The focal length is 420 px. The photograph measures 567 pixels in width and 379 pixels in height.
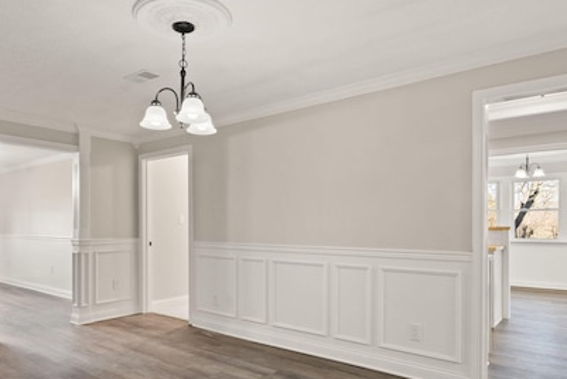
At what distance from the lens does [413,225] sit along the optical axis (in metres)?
3.56

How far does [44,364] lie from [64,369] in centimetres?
30

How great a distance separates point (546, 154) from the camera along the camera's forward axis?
8.19m

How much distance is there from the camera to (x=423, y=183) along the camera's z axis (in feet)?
11.6

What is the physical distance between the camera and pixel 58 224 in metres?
7.26

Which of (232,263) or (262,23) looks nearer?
(262,23)

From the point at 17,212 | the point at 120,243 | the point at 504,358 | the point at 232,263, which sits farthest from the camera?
the point at 17,212

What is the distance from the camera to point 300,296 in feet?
13.8

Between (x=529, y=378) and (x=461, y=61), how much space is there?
8.47 ft

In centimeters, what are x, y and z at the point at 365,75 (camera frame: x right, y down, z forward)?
(68, -94, 371)

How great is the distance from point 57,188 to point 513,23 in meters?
7.19

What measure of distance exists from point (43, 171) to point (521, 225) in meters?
9.36

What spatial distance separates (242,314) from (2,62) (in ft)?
10.6

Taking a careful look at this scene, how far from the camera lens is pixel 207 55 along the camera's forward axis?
10.6ft

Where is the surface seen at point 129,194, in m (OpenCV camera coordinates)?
(-2.18, 0.08, 5.85)

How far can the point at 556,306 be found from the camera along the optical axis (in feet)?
21.1

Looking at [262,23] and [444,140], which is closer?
[262,23]

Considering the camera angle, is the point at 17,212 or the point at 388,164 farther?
the point at 17,212

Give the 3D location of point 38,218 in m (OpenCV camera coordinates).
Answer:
(-4.64, 0.56, 7.74)

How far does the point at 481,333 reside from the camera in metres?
3.16

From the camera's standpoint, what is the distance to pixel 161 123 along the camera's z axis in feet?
8.90

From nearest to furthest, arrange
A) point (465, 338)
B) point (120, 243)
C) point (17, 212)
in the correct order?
point (465, 338)
point (120, 243)
point (17, 212)

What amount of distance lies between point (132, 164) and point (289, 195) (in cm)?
273
